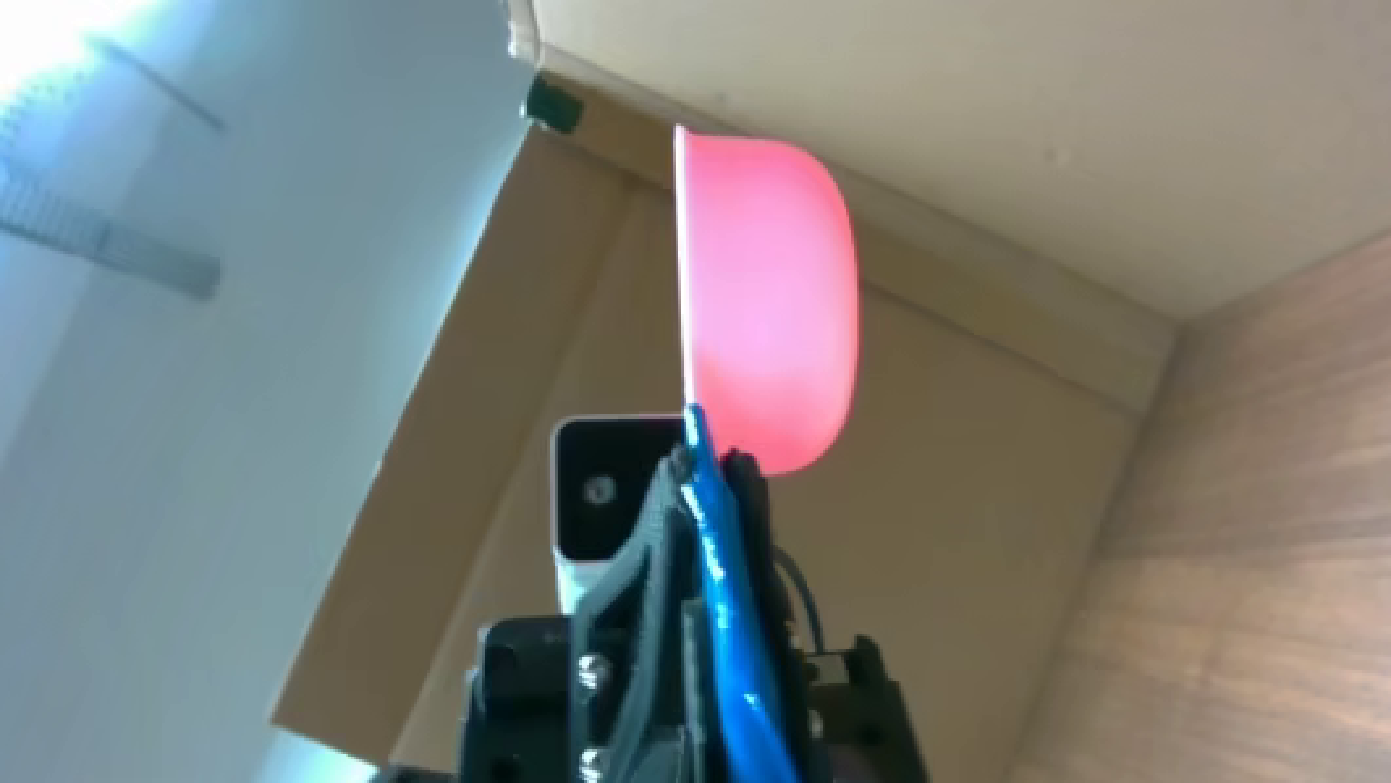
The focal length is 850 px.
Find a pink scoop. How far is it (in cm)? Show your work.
Position in the image: (768, 263)
Edge pixels: (763, 142), (775, 471)
Apparent size = sqrt((775 - 763)^2 + (471 - 142)^2) = 329 px
Actual size ≈ 6.3 cm
Depth = focal length * actual size / apparent size = 850 * 6.3 / 329 = 16.3 cm
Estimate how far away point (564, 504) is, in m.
0.22
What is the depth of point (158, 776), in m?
2.12
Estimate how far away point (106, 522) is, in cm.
213.9
